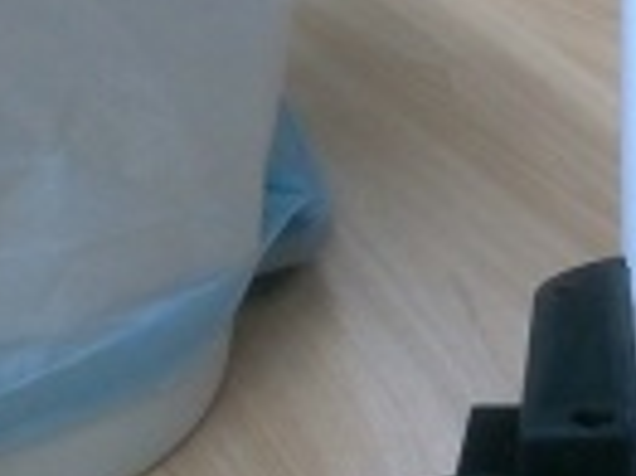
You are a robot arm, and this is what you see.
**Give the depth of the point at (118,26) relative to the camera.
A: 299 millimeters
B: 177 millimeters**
B

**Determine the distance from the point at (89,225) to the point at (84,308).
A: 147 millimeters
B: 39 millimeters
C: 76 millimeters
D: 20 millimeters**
D

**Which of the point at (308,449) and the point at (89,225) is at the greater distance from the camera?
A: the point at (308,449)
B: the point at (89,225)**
A

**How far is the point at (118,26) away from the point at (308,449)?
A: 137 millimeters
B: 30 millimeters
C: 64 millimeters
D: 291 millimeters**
A

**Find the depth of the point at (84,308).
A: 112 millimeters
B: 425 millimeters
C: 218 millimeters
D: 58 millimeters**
C

